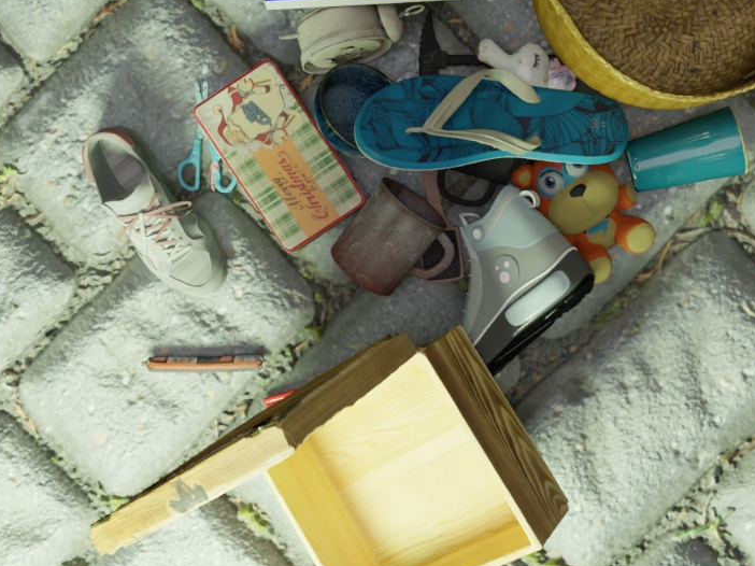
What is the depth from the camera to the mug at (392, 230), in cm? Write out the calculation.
Opposite edges: (426, 200), (360, 286)
Actual size across the line of sight ~ 12.3 cm
Apparent size = sqrt((426 - 360)**2 + (286 - 200)**2) = 108 px
Focal length ~ 990 px
Distance = focal length * actual size / apparent size = 990 * 12.3 / 108 = 112.8 cm
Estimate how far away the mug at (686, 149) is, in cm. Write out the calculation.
Opposite edges: (629, 167), (742, 138)
Actual size across the line of sight ~ 13.0 cm
Apparent size = sqrt((742 - 629)**2 + (167 - 138)**2) = 117 px
Distance = focal length * actual size / apparent size = 990 * 13.0 / 117 = 110.0 cm
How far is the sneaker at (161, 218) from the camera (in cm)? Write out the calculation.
Opposite edges: (90, 135), (214, 291)
Actual size across the line of sight ~ 23.0 cm
Apparent size = sqrt((214 - 90)**2 + (291 - 135)**2) = 199 px
Distance = focal length * actual size / apparent size = 990 * 23.0 / 199 = 114.4 cm
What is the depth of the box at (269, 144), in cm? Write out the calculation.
Opposite edges: (230, 84), (328, 229)
Actual size across the line of sight ~ 20.3 cm
Apparent size = sqrt((328 - 230)**2 + (229 - 84)**2) = 175 px
Distance = focal length * actual size / apparent size = 990 * 20.3 / 175 = 114.8 cm
